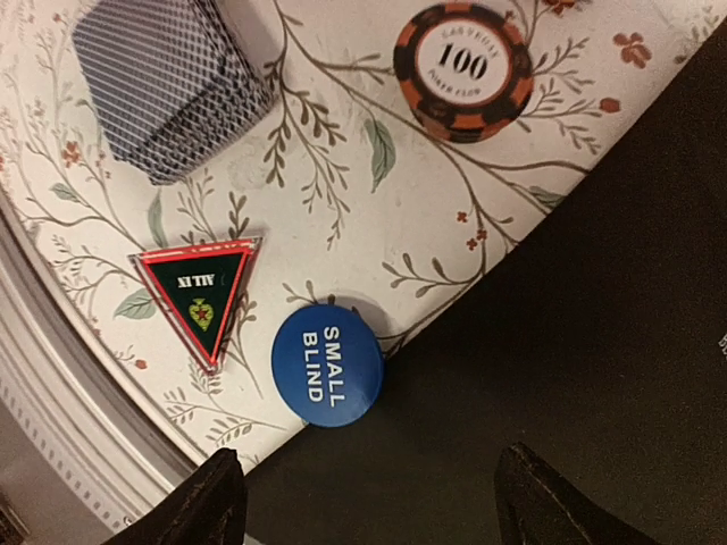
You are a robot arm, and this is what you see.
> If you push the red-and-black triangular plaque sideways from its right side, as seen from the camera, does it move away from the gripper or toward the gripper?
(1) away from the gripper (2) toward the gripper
1
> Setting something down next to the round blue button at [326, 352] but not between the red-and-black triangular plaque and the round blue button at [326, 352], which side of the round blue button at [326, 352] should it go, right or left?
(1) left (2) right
2
